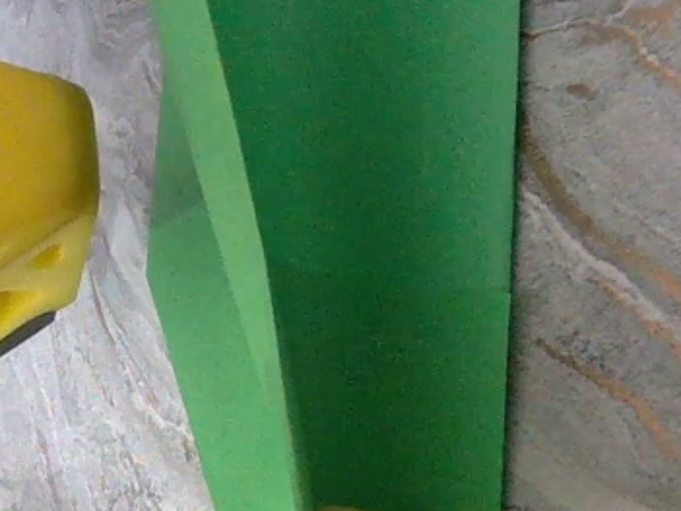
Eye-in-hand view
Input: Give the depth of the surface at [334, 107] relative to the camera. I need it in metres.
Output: 0.095
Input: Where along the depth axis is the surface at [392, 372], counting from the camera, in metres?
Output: 0.093
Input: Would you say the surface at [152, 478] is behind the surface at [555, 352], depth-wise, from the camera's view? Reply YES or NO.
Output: YES
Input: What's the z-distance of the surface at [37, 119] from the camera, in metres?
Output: 0.079
